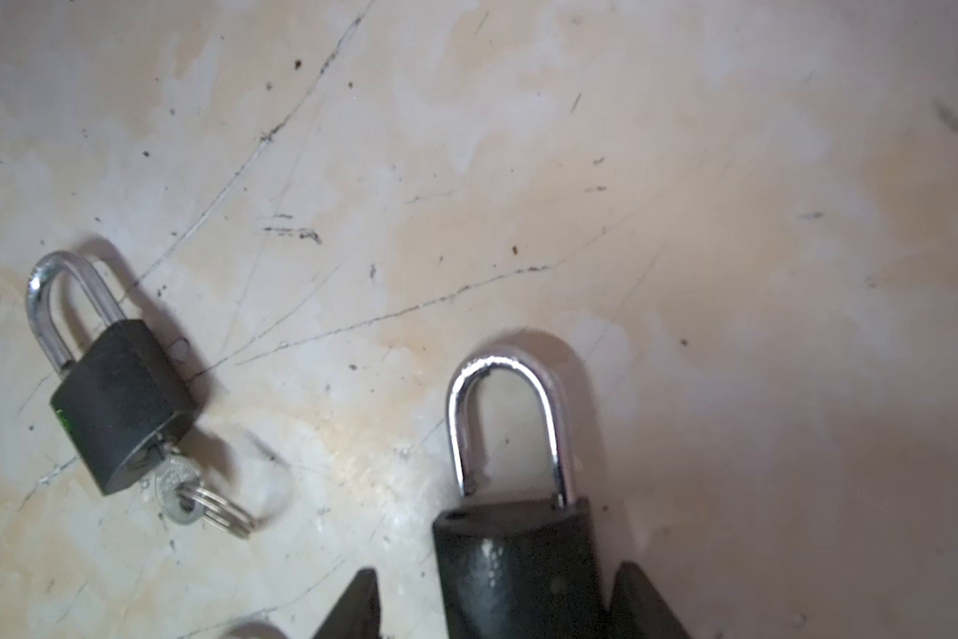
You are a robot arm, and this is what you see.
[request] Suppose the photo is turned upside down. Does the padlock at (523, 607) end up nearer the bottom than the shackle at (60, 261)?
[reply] no
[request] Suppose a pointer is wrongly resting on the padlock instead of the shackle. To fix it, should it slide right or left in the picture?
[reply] left
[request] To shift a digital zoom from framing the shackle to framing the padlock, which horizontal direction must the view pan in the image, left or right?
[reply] right
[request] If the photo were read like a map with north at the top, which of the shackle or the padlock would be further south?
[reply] the padlock
